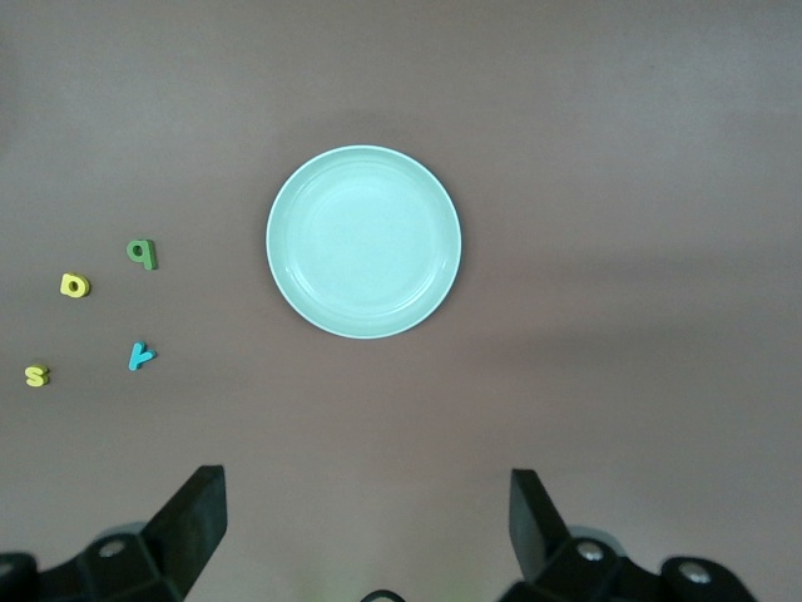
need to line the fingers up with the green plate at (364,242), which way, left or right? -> left
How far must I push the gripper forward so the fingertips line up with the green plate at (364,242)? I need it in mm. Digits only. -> 363
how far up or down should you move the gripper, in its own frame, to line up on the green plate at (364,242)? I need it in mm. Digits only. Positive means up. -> 82
